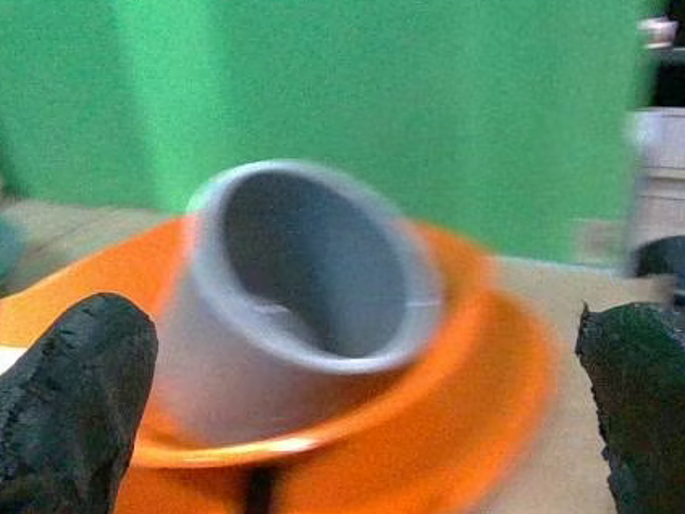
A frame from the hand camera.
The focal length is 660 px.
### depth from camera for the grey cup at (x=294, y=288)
24.2 centimetres.

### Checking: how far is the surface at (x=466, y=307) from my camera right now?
23.4 centimetres.

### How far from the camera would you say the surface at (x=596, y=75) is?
31.8 centimetres.

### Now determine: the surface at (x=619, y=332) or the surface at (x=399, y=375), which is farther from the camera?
The surface at (x=399, y=375).

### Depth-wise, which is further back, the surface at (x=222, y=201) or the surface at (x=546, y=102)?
The surface at (x=546, y=102).

